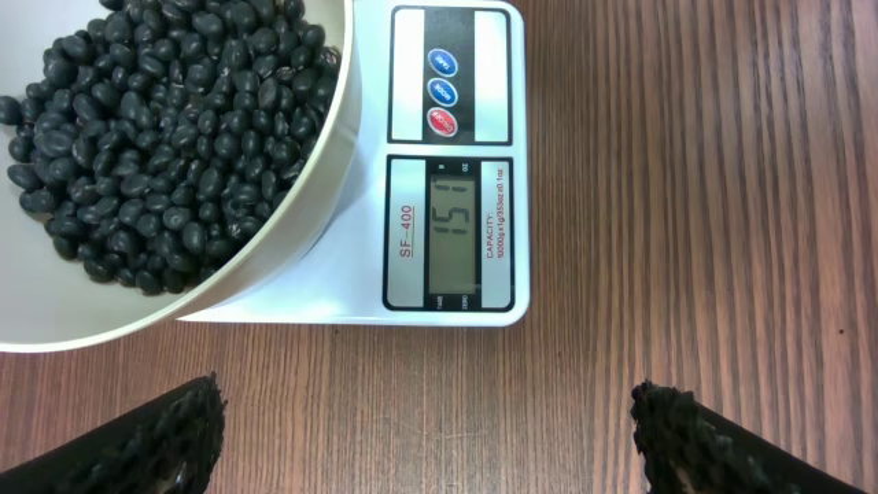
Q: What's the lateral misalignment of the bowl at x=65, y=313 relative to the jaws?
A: 12.2 cm to the left
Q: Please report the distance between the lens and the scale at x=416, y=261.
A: about 19.0 cm
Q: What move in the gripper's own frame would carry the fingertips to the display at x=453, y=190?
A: 0.7 cm to the right, 0.9 cm up, 11.6 cm forward
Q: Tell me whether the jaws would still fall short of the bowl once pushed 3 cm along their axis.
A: yes
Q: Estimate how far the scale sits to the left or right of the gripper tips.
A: 0.9 cm to the left
